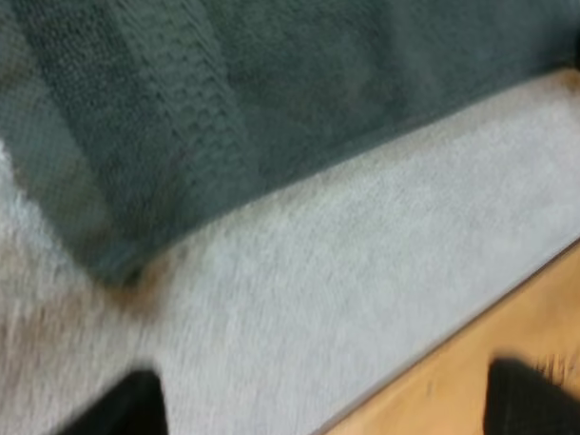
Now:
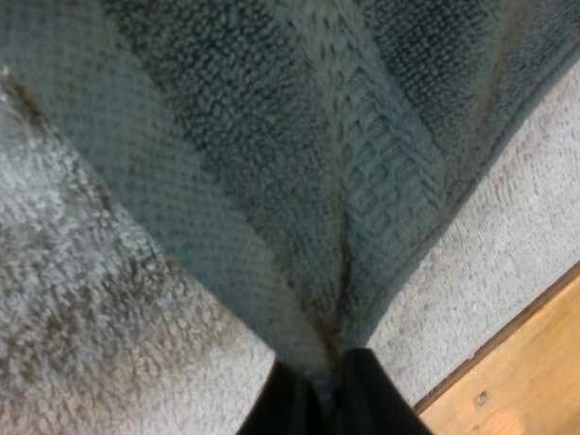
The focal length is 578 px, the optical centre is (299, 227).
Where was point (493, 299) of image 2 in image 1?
[337, 386]
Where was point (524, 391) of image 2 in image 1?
out of view
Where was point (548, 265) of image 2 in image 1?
[383, 364]
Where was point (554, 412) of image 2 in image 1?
out of view
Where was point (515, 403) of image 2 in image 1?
out of view
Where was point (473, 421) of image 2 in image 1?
out of view
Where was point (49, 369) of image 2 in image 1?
out of view
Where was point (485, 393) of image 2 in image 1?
out of view
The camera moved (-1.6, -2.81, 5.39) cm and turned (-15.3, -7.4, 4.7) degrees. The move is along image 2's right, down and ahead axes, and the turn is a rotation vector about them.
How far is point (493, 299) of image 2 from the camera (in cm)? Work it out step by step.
Match in image 1: (337, 386)
Lens distortion: small
With the camera's turn undone = (337, 386) rotated by (15.3, 7.4, -4.7) degrees = (417, 223)
Parallax in x = 417 − 493 = -76 px
Pixels from centre = 417 − 299 = 118 px
Depth = (focal length × move right − pixels from centre × move ahead) / parallax = (578 × (-1.6) − 118 × 5.39) / (-76) = (-924.8 − 636.02) / (-76) = -1560.82 / (-76) = 20.5 cm
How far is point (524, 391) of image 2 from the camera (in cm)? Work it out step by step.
Match in image 1: out of view, so can't triangulate
Depth ≈ 23.8 cm
